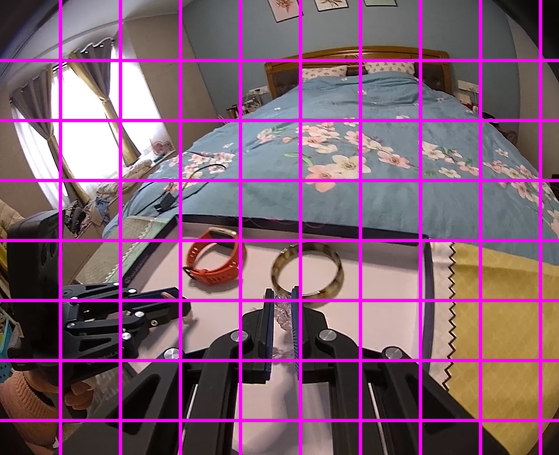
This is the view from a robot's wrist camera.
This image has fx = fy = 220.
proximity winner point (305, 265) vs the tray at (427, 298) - the tray at (427, 298)
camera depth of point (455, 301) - 0.125 m
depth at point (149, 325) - 0.135 m
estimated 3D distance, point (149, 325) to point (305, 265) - 0.143 m
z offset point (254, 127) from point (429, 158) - 0.475 m
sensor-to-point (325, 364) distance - 0.065 m
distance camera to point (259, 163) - 0.493 m
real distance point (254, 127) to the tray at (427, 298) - 1.026 m
